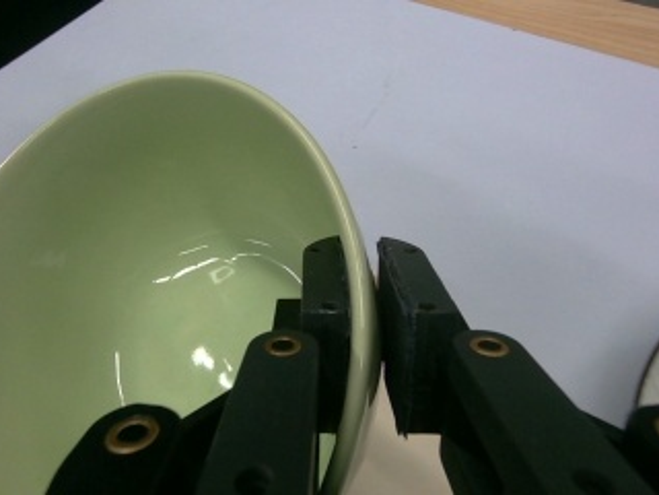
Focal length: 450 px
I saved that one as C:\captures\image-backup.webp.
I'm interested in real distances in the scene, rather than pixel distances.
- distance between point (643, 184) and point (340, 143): 175 mm
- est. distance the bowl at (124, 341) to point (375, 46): 300 mm
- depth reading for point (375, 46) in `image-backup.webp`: 347 mm
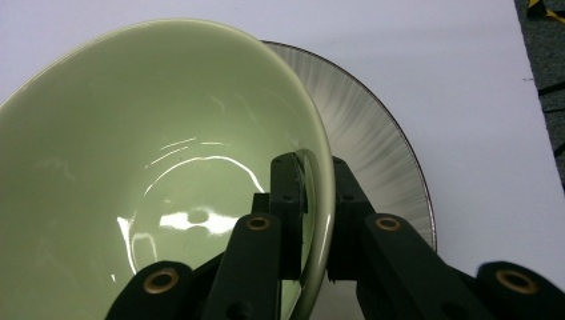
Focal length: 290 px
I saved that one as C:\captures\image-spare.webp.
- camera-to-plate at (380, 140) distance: 114 mm
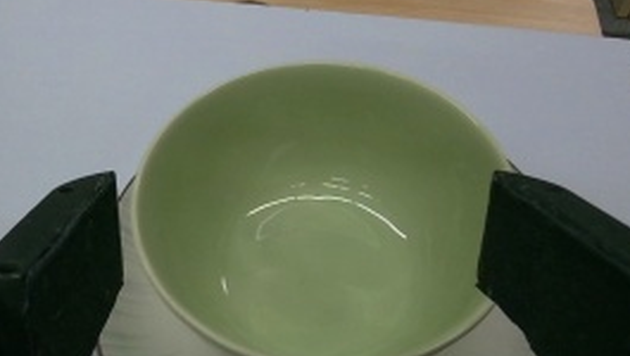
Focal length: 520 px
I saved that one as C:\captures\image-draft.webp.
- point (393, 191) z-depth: 219 mm
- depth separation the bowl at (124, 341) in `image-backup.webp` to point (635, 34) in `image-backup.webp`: 196 mm
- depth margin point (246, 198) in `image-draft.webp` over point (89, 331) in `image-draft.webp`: 138 mm
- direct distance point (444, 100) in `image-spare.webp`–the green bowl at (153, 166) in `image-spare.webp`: 140 mm
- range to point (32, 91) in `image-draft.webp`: 298 mm
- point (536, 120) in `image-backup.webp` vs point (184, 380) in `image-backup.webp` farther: point (536, 120) in `image-backup.webp`
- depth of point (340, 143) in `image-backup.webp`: 298 mm
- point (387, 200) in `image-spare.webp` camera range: 112 mm
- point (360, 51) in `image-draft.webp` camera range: 320 mm
